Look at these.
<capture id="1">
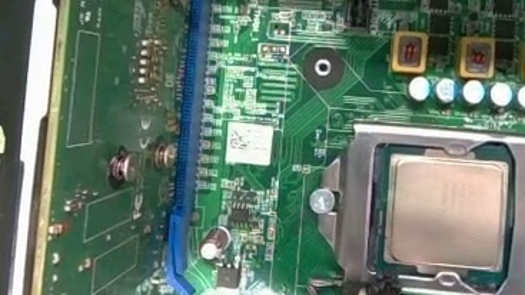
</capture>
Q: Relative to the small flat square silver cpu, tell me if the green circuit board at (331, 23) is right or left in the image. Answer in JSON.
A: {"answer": "left"}
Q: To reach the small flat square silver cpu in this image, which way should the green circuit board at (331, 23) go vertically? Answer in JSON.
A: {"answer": "down"}
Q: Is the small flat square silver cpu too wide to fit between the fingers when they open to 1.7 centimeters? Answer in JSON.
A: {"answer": true}
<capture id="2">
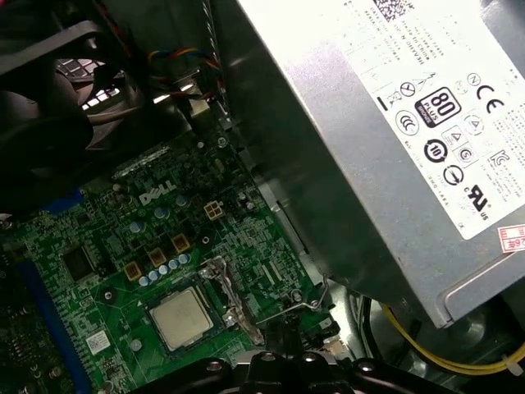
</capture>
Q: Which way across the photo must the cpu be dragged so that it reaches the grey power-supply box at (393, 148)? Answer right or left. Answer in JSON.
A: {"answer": "right"}
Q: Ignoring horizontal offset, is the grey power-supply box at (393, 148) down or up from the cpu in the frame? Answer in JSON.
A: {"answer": "up"}
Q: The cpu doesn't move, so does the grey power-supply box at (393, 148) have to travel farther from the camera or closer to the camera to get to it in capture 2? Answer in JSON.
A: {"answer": "farther"}
